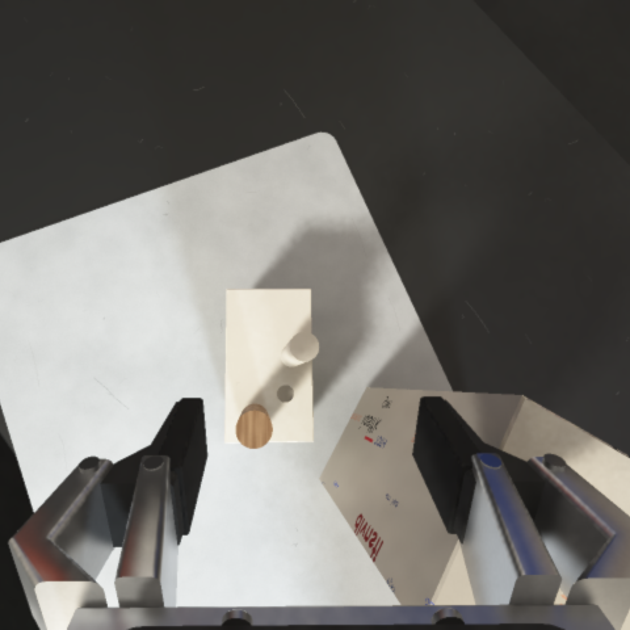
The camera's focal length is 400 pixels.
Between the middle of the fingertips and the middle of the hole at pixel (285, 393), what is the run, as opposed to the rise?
8 mm.

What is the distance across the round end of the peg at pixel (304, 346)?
12 mm.

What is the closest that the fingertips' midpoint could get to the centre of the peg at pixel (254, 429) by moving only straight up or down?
19 mm.

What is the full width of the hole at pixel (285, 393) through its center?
9 mm.

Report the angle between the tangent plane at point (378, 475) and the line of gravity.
0°.

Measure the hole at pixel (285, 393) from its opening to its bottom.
5 mm.

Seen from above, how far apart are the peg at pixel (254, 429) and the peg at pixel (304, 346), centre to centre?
39 mm.

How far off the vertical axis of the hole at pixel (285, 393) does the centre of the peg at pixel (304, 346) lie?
21 mm.

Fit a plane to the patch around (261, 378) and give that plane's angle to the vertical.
90°.

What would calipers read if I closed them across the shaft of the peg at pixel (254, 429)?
16 mm.

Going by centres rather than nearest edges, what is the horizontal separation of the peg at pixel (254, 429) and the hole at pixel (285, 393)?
21 mm.

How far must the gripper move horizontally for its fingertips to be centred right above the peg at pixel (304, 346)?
29 mm.

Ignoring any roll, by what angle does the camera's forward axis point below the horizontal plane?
77°.

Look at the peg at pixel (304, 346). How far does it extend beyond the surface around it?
61 mm.

